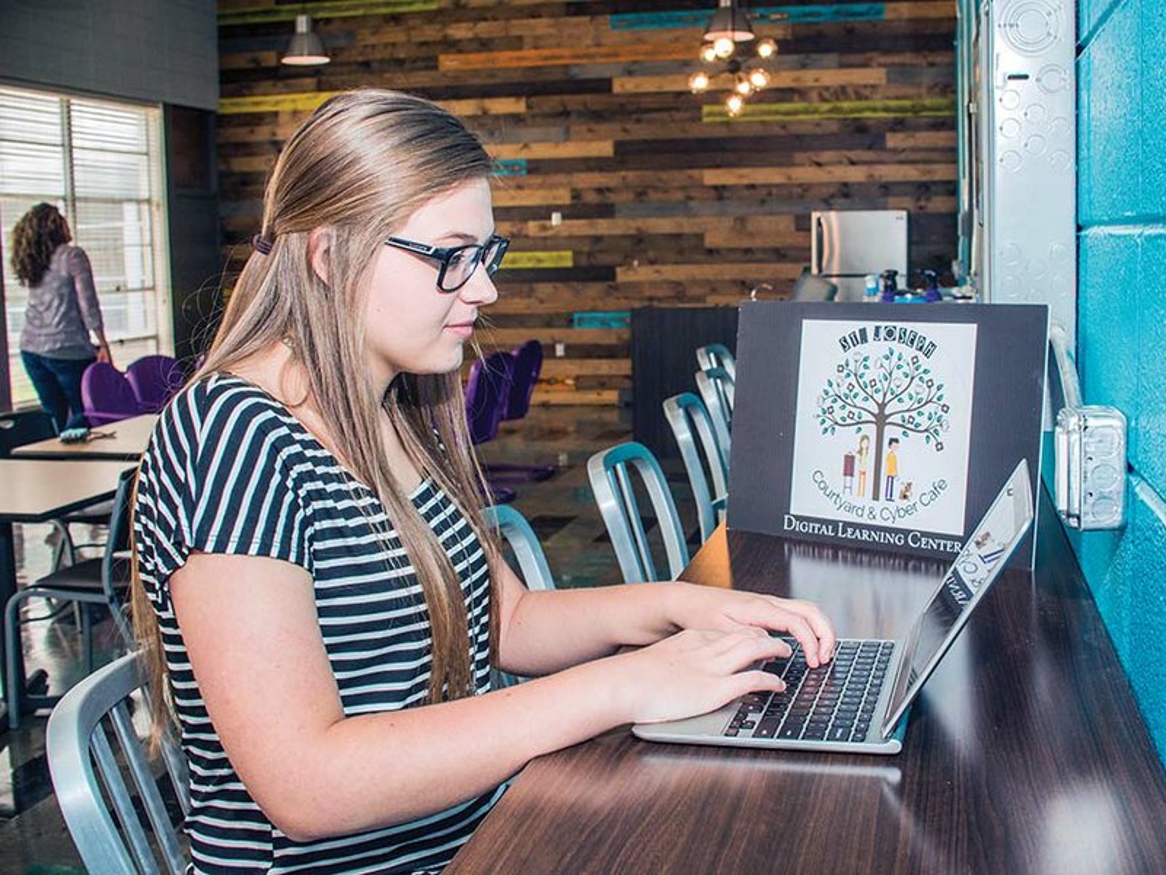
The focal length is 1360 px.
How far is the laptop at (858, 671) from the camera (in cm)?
132.2
